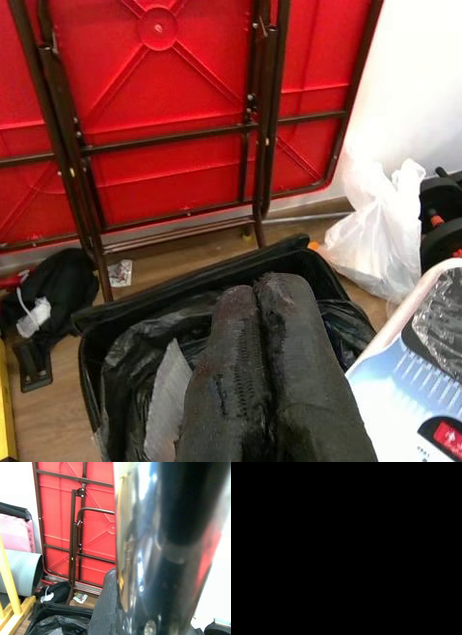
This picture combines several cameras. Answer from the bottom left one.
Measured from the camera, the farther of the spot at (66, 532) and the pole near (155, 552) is the spot at (66, 532).
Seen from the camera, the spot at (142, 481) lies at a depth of 2.7 inches.
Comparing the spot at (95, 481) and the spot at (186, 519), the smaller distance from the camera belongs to the spot at (186, 519).
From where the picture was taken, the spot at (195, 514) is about 2.5 inches away.
